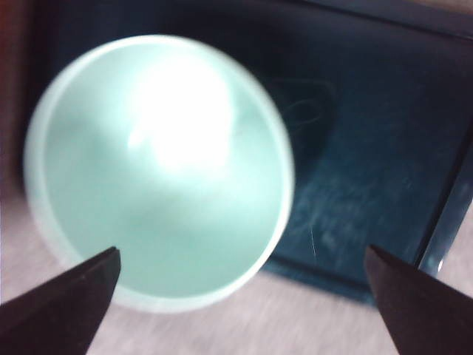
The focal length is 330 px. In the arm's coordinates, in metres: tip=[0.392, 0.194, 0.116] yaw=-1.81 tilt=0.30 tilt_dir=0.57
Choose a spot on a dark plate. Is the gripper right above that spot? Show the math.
Dark plate: pixel (369, 148)
Where the gripper would land: (258, 231)
Offset right in the picture ~ 0.053 m
Offset up in the picture ~ 0.036 m
Picture right, in the arm's axes = (cos(yaw), sin(yaw)) = (cos(-1.81), sin(-1.81)) = (-0.237, -0.972)
Picture up, in the arm's axes = (-sin(yaw), cos(yaw)) = (0.972, -0.237)
Move = offset right * picture right + offset up * picture up = 0.053 * (-0.237, -0.972) + 0.036 * (0.972, -0.237) = (0.022, -0.060) m
Target = tip + move = (0.392, 0.194) + (0.022, -0.060) = (0.414, 0.134) m
Length of the move = sqrt(0.022**2 + (-0.060)**2) = 0.064 m
Lined up (within 0.02 m)? 0.064 >= 0.02, so no
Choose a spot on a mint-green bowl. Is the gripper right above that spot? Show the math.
Mint-green bowl: pixel (159, 170)
Where the gripper would land: (258, 231)
Offset right in the picture ~ -0.070 m
Offset up in the picture ~ 0.018 m
Picture right, in the arm's axes = (cos(yaw), sin(yaw)) = (cos(-1.81), sin(-1.81)) = (-0.237, -0.972)
Picture up, in the arm's axes = (-sin(yaw), cos(yaw)) = (0.972, -0.237)
Move = offset right * picture right + offset up * picture up = -0.070 * (-0.237, -0.972) + 0.018 * (0.972, -0.237) = (0.034, 0.064) m
Target = tip + move = (0.392, 0.194) + (0.034, 0.064) = (0.426, 0.258) m
Length of the move = sqrt(0.034**2 + 0.064**2) = 0.072 m
Lined up (within 0.02 m)? 0.072 >= 0.02, so no
